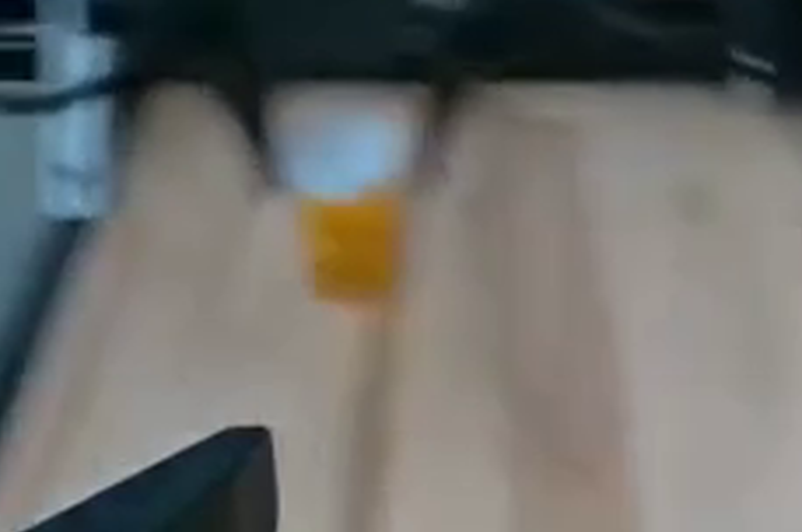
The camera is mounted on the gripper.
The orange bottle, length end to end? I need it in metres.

around 0.078 metres

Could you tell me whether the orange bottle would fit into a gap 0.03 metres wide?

No

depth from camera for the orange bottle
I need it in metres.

It's roughly 0.453 metres from the lens.

